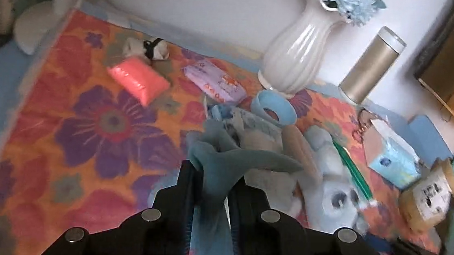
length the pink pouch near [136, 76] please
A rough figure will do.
roughly 5 centimetres
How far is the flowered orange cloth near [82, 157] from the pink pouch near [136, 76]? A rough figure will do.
roughly 11 centimetres
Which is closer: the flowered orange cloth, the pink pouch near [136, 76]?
the flowered orange cloth
